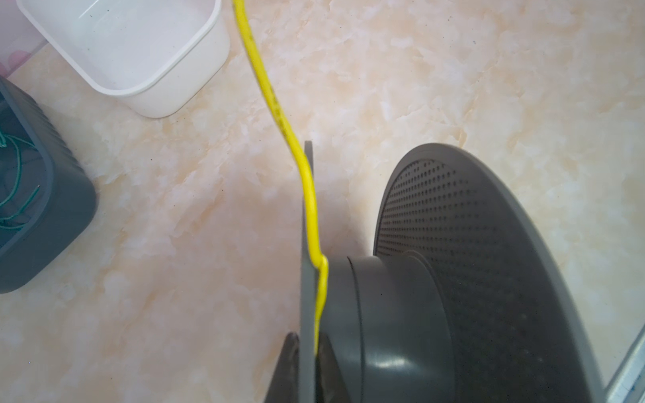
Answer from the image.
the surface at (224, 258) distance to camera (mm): 268
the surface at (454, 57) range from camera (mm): 314
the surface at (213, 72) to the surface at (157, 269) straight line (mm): 218
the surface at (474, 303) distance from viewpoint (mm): 97
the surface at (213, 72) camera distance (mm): 310
